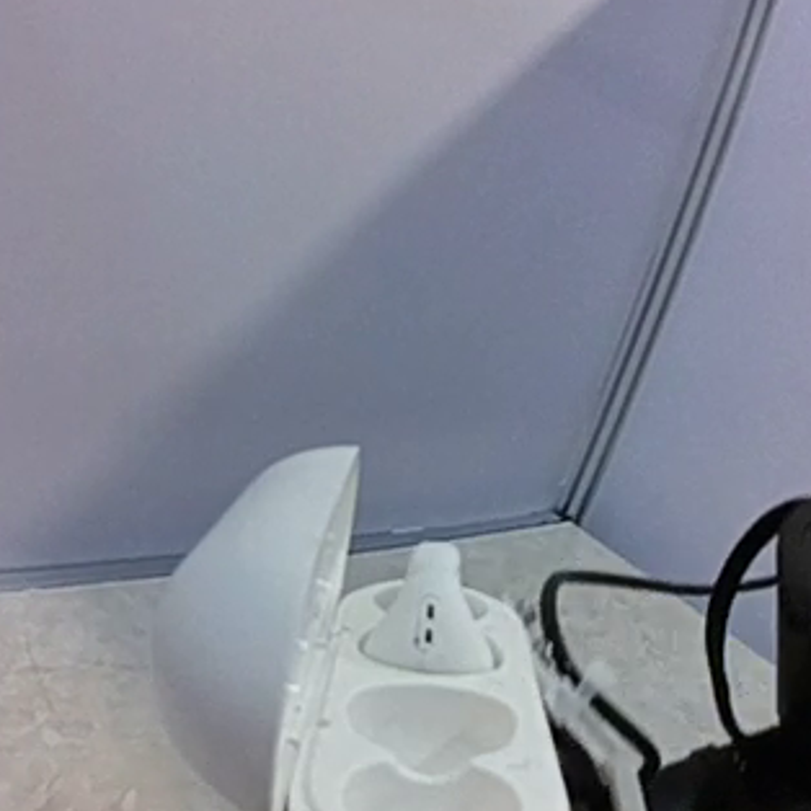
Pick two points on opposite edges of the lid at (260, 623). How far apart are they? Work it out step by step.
Physical size: about 1.6 cm
Opposite edges: (165, 599), (325, 640)
Apparent size = sqrt((325 - 165)^2 + (640 - 599)^2) = 165 px
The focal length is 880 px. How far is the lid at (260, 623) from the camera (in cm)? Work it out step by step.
Depth = focal length * physical size / apparent size = 880 * 1.6 / 165 = 8.5 cm
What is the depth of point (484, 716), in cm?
8.0
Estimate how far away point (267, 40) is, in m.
0.58
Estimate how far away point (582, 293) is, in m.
0.95
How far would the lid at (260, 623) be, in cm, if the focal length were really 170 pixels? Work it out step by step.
Depth = focal length * physical size / apparent size = 170 * 1.6 / 165 = 1.6 cm
